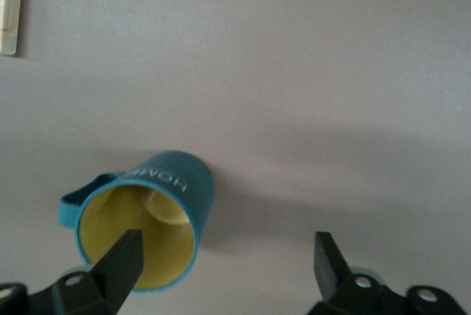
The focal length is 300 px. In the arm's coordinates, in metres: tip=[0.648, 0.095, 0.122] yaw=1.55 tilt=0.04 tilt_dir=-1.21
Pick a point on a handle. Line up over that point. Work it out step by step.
Handle: at (70, 203)
Where the gripper would land: (243, 175)
Offset right in the picture ≈ -0.121 m
Offset up in the picture ≈ 0.000 m
Picture right, in the arm's axes = (cos(yaw), sin(yaw)) = (cos(1.55), sin(1.55)) = (0.021, 1.000)
Picture up, in the arm's axes = (-sin(yaw), cos(yaw)) = (-1.000, 0.021)
Move = offset right · picture right + offset up · picture up = -0.121 · (0.021, 1.000) + 0.000 · (-1.000, 0.021) = (-0.003, -0.121) m
Target = tip + move = (0.648, 0.095) + (-0.003, -0.121) = (0.645, -0.026) m
Length of the move = √((-0.003)² + (-0.121)²) = 0.121 m
Lined up before moving (within 0.02 m)? 0.121 ≥ 0.02, so no
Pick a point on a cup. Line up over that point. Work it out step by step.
Cup: at (172, 185)
Where the gripper would land: (243, 175)
Offset right in the picture ≈ -0.043 m
Offset up in the picture ≈ 0.016 m (measured parallel to the ground, though from here the point appears below the landing spot)
Picture right, in the arm's axes = (cos(yaw), sin(yaw)) = (cos(1.55), sin(1.55)) = (0.021, 1.000)
Picture up, in the arm's axes = (-sin(yaw), cos(yaw)) = (-1.000, 0.021)
Move = offset right · picture right + offset up · picture up = -0.043 · (0.021, 1.000) + 0.016 · (-1.000, 0.021) = (-0.017, -0.043) m
Target = tip + move = (0.648, 0.095) + (-0.017, -0.043) = (0.631, 0.052) m
Length of the move = √((-0.017)² + (-0.043)²) = 0.046 m
Lined up before moving (within 0.02 m)? 0.046 ≥ 0.02, so no
